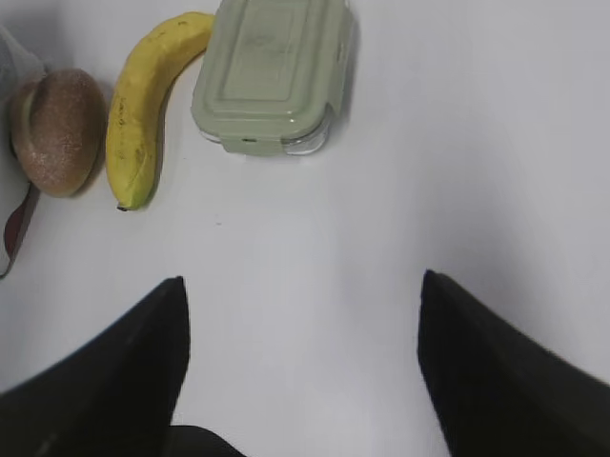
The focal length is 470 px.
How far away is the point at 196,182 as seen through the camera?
0.38 m

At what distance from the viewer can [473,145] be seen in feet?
1.12

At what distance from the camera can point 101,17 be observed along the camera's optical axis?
19.00 inches

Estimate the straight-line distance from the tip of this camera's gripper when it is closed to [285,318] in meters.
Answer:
0.21

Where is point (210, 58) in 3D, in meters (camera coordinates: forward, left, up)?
(0.353, 0.073, 0.115)

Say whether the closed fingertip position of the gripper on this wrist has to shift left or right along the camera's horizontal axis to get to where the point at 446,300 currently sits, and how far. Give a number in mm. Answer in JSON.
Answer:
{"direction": "right", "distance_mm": 31}

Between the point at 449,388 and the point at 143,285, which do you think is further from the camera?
the point at 143,285

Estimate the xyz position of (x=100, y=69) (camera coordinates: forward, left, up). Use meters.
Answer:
(0.455, 0.199, 0.136)

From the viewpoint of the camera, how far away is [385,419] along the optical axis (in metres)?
0.29

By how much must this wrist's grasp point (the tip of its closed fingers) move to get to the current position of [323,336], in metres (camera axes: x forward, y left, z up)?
(0.194, -0.012, -0.059)

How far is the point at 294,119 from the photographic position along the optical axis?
0.31m

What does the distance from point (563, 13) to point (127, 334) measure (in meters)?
0.40

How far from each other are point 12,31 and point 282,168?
363 millimetres

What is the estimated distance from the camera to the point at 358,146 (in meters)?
0.36

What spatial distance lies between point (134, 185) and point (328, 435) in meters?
0.23

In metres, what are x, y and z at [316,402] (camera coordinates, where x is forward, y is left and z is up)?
(0.302, -0.006, -0.123)

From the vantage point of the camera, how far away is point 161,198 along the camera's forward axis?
1.264 feet

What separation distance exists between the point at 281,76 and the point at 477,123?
5.81 inches

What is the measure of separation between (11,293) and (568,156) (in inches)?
17.18

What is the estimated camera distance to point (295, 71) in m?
0.33

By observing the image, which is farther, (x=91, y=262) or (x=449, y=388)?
(x=91, y=262)

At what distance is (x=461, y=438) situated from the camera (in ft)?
0.31

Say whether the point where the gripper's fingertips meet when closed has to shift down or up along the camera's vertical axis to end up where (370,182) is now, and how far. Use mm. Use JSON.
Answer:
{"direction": "up", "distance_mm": 47}

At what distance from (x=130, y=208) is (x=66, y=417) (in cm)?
32.1
